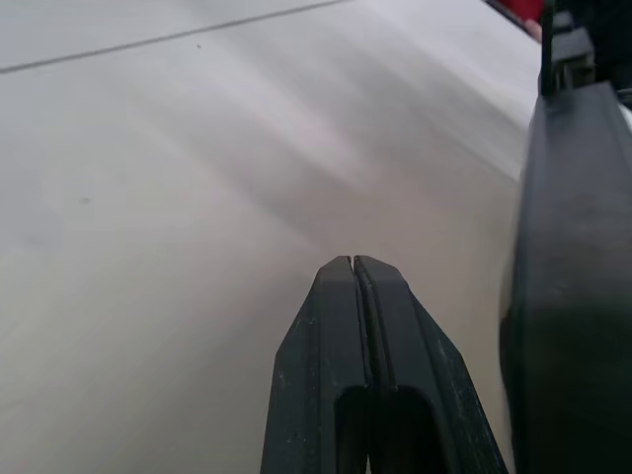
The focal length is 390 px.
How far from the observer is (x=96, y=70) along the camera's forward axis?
0.444 ft

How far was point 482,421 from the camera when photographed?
0.06 meters

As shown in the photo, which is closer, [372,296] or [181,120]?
[372,296]

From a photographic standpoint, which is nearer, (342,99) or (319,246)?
(319,246)

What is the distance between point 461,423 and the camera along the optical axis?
0.06m

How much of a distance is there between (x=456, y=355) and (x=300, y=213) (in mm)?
80

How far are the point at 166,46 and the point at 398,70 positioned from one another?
0.14 meters

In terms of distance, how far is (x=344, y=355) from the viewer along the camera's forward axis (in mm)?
62

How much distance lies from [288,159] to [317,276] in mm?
80

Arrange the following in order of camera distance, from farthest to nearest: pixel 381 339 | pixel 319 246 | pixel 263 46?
1. pixel 263 46
2. pixel 319 246
3. pixel 381 339

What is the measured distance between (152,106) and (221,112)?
26mm

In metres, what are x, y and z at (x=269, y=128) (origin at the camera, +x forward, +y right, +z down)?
(0.157, -0.019, -0.044)

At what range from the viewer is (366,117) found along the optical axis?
0.20 m

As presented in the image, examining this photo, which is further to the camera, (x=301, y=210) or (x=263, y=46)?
(x=263, y=46)

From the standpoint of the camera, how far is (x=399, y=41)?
277 millimetres

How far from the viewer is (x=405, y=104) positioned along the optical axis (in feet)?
0.72

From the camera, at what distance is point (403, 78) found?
241 mm

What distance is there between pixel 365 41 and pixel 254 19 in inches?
3.17

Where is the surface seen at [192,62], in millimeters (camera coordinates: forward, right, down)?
(162, -52, -74)

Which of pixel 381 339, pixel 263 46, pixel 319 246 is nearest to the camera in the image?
pixel 381 339

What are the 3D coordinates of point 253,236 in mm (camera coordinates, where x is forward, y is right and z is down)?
(120, -19, -1)

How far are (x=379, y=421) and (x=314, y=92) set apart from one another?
0.16m

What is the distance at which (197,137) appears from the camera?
0.451 feet
